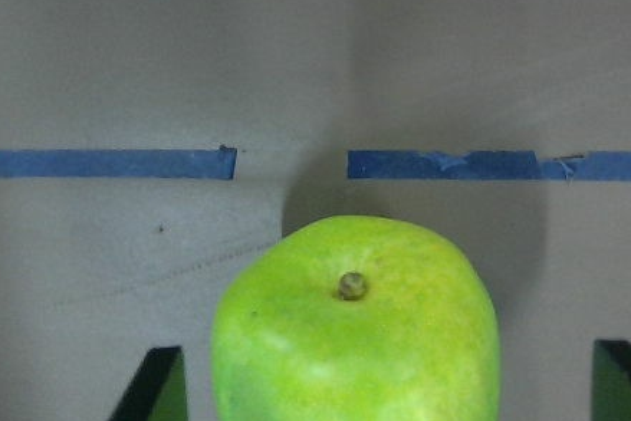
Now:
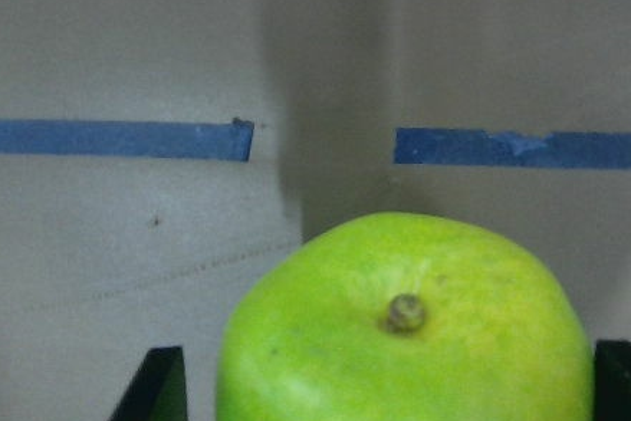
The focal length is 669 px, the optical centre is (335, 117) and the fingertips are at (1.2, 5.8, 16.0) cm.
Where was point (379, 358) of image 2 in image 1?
[330, 314]
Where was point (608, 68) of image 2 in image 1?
[510, 100]
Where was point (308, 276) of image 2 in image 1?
[278, 263]
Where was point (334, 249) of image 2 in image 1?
[299, 243]
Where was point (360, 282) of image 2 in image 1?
[318, 265]
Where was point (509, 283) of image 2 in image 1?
[427, 260]
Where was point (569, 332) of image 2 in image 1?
[470, 291]
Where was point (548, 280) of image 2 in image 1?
[458, 257]
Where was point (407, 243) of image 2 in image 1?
[354, 236]
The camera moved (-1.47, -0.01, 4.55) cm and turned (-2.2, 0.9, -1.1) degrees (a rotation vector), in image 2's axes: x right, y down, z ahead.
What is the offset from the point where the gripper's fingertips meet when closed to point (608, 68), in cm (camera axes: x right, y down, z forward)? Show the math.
Match in image 1: (510, 100)
Lens distortion: small
Without the rotation = (510, 100) rotated by (2.2, -0.9, 1.1) degrees = (500, 78)
Shift in x = 500 − 608 = -108 px
Pixels from centre = 500 − 335 = 165 px
Depth = (focal length × move right − pixels from centre × move ahead) ÷ shift = (669 × (-1.47) − 165 × 4.55) ÷ (-108) = (-983.43 − 750.75) ÷ (-108) = -1734.18 ÷ (-108) = 16.1 cm
Right of the camera = (x − centre x) × depth ÷ focal length = (608 − 335) × 16.1 ÷ 669 = 6.6 cm
Down from the camera = (y − centre y) × depth ÷ focal length = (68 − 117) × 16.1 ÷ 669 = -1.2 cm
From the fingertips = (right, down, depth) − fingertips = (6.6, -1.2, 16.1) − (1.2, 5.8, 16.0) = (5.4, -7.0, 0.1) cm
Between the fingers? no
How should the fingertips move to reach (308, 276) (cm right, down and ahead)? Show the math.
Match in image 1: (278, 263)
Lens distortion: small
Without the rotation = (278, 263) rotated by (2.2, -0.9, 1.1) degrees = (265, 235)
Shift in x = 265 − 308 = -43 px
Pixels from centre = 265 − 335 = -70 px
Depth = (focal length × move right − pixels from centre × move ahead) ÷ shift = (669 × (-1.47) − (-70) × 4.55) ÷ (-43) = (-983.43 − (-318.5)) ÷ (-43) = -664.93 ÷ (-43) = 15.5 cm
Right of the camera = (x − centre x) × depth ÷ focal length = (308 − 335) × 15.5 ÷ 669 = -0.6 cm
Down from the camera = (y − centre y) × depth ÷ focal length = (276 − 117) × 15.5 ÷ 669 = 3.7 cm
From the fingertips = (right, down, depth) − fingertips = (-0.6, 3.7, 15.5) − (1.2, 5.8, 16.0) = (-1.8, -2.1, -0.5) cm
Between the fingers? no
